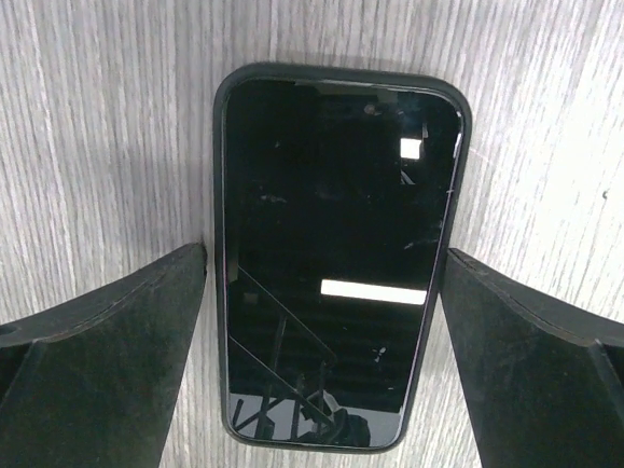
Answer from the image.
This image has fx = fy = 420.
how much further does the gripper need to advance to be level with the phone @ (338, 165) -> 0.013 meters
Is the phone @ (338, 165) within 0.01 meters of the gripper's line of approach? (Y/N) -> N
